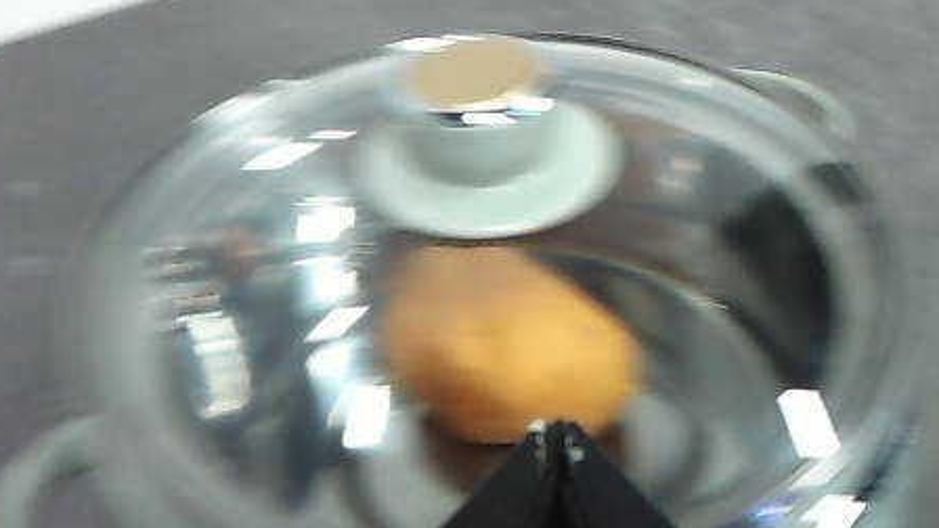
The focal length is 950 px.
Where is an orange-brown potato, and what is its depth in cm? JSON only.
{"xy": [491, 336], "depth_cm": 29.1}
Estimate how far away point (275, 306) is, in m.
0.331
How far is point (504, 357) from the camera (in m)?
0.290
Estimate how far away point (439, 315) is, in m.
0.297
